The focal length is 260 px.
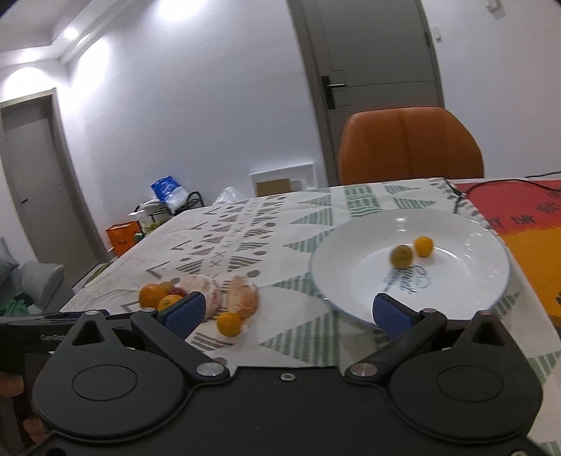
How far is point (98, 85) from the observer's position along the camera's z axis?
1.720 meters

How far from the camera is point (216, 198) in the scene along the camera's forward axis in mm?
2050

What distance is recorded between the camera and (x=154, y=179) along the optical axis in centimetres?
207.8

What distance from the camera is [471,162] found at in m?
0.652

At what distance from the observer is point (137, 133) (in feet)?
6.239

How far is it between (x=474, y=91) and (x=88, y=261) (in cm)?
355.9

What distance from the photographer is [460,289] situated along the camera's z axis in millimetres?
216

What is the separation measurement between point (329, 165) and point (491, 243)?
5.314ft

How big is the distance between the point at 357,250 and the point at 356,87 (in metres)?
1.566

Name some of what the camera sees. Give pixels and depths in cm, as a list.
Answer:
- white plate [351, 246]: 30.8 cm

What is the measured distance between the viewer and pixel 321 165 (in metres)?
1.779

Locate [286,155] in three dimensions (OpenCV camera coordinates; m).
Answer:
(-0.011, -0.538, 1.794)

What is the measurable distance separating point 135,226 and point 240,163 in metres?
1.229

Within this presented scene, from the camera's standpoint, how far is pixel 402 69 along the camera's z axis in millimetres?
1358

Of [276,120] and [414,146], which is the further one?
[276,120]

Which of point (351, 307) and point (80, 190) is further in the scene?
point (80, 190)

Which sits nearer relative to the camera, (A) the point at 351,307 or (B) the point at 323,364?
(B) the point at 323,364

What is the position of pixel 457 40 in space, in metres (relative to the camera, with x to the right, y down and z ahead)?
(0.913, -1.027, 0.894)
